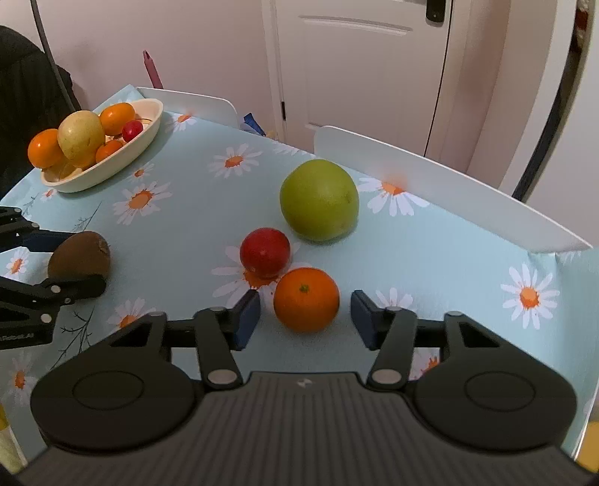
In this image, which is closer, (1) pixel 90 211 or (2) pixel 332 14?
(1) pixel 90 211

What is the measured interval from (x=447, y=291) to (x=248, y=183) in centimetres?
18.3

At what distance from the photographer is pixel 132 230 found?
215 mm

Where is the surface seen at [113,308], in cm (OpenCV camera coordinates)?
(-13.9, 5.8, 16.5)

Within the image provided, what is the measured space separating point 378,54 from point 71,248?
1.117 metres

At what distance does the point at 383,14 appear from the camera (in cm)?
76.2

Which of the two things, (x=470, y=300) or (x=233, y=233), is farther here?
(x=233, y=233)

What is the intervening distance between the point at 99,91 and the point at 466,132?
1313 mm

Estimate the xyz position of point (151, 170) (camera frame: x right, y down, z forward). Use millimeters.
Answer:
(-167, -66, 271)

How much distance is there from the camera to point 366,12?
790mm

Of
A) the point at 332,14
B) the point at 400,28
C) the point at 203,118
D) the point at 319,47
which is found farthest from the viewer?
the point at 319,47

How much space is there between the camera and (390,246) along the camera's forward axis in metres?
0.192

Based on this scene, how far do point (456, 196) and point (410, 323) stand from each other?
0.153 m

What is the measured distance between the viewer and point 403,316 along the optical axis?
88 millimetres

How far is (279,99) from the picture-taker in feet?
4.434

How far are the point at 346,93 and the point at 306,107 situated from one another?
256mm

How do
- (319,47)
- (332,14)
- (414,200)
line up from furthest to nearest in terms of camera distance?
(319,47)
(332,14)
(414,200)

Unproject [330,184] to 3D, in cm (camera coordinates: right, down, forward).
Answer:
(1.7, -2.8, 16.8)

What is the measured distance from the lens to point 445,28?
26.40 inches

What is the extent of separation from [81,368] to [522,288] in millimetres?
248

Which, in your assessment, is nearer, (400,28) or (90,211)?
(90,211)

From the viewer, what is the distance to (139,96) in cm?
37.7

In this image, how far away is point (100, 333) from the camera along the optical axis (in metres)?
0.151
